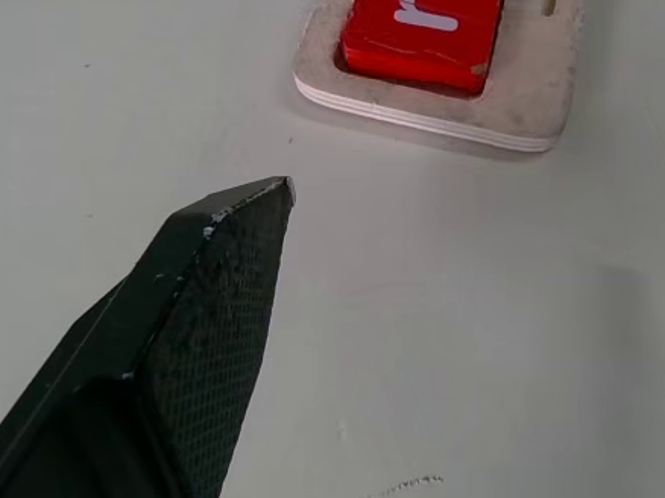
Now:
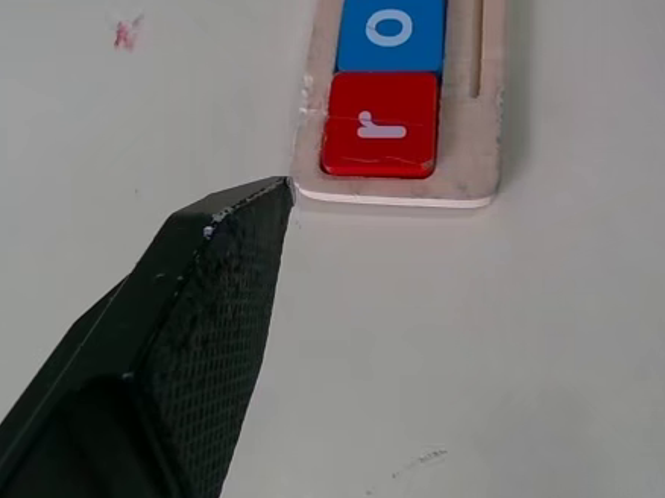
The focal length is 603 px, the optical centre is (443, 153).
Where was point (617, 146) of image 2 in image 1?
out of view
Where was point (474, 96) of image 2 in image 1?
[547, 14]
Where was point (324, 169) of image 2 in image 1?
[340, 58]
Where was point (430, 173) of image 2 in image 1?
[479, 90]
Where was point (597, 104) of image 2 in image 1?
out of view
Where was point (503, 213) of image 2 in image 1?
[565, 160]
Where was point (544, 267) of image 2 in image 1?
[611, 239]
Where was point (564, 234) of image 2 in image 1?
[642, 201]
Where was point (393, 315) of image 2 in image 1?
[400, 266]
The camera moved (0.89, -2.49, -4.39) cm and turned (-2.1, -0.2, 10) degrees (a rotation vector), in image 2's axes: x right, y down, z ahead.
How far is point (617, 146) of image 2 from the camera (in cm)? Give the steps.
Same point in image 1: out of view, so can't triangulate
Estimated depth ≈ 18.0 cm
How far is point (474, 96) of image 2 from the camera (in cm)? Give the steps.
Same point in image 1: (547, 14)
Lens distortion: small
Without the rotation = (547, 14) rotated by (2.1, 0.2, -10) degrees = (522, -26)
Parallax in y = -26 - 96 = -122 px
Pixels from centre = -26 - 153 = -179 px
Depth = (focal length · move down - pixels from centre · move ahead) / parallax = (603 · (-2.49) - (-179) · (-4.39)) / (-122) = (-1501.47 - 785.81) / (-122) = -2287.28 / (-122) = 18.7 cm
